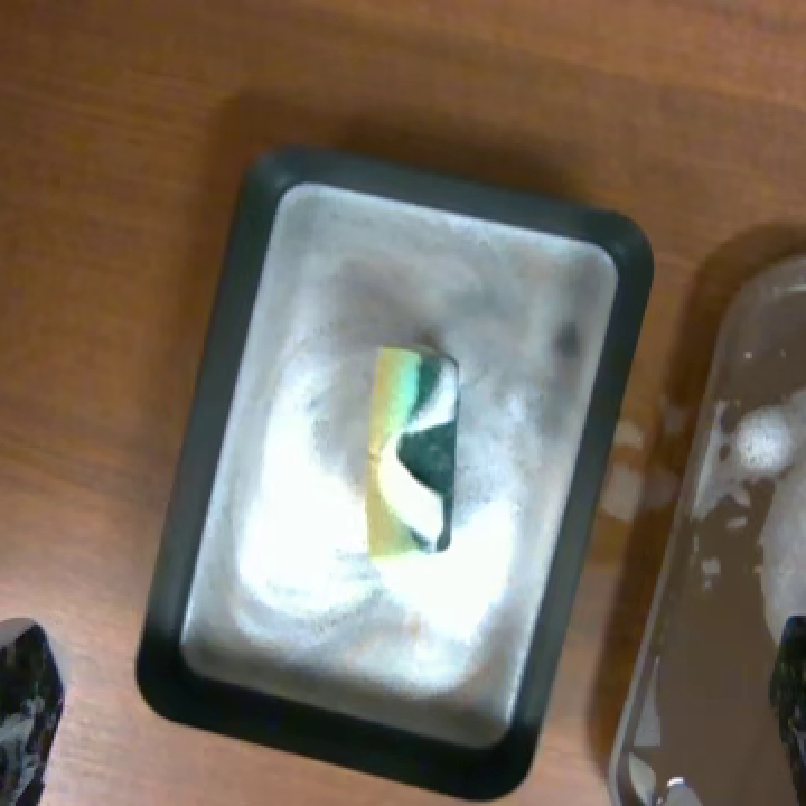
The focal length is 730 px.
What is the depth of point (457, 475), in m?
0.359
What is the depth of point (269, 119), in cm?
36.7
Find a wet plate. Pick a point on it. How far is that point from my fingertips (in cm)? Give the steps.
Where the fingertips would meet: pixel (413, 661), depth ≈ 9.5 cm
Wet plate: pixel (430, 303), depth ≈ 35.8 cm
Ahead = object depth − fingertip depth = 35.8 − 9.5 = 26.3 cm
Right of the fingertips ≈ 0.6 cm
Down from the fingertips ≈ -8.3 cm
Straight-line distance = √(ahead² + right² + down²) = √(26.3² + 0.6² + (-8.3)²) = 27.6 cm
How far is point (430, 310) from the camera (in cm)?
35.8
